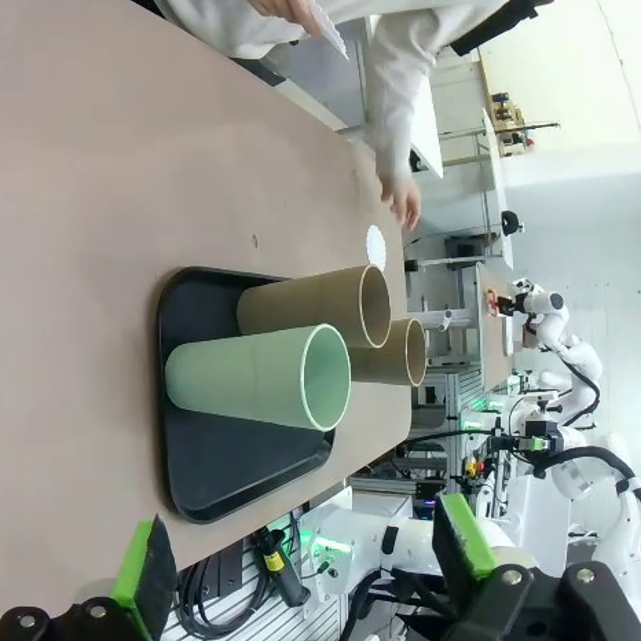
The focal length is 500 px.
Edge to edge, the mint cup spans 7.3 centimetres.
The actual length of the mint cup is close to 17.2 centimetres.
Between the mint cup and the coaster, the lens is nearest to the mint cup.
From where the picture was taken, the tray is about 50.4 centimetres away.
